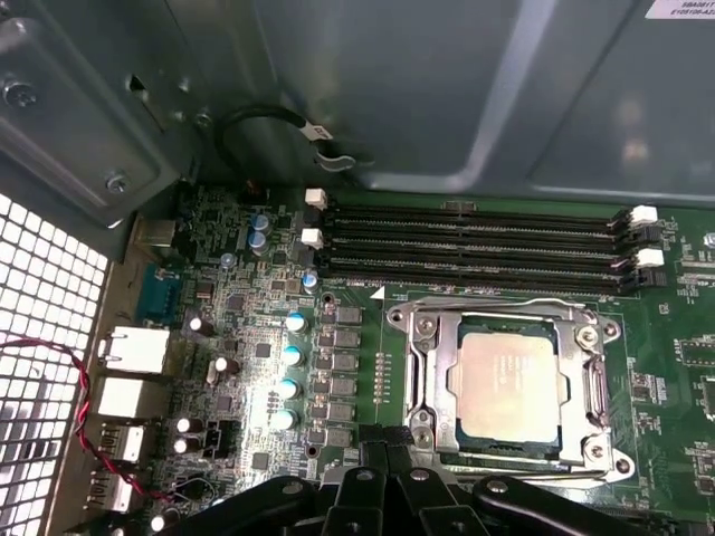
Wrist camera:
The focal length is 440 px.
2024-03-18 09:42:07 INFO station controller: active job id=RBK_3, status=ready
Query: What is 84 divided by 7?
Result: 12
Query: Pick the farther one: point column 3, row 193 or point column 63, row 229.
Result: Point column 63, row 229.
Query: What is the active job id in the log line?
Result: The active job id is RBK_3.
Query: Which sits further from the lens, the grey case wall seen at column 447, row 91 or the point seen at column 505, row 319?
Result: The point seen at column 505, row 319.
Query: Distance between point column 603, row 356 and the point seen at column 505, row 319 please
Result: 4.3 cm.
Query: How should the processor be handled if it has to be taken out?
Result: Power off, release the levers, hold its edges.
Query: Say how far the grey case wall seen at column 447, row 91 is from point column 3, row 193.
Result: 14.4 cm.
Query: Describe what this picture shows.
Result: A black gripper is positioned inside a grey metal computer case, over a green circuit board with a processor in its socket and a row of long black memory slots.
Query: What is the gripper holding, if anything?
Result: Nothing that can be seen.
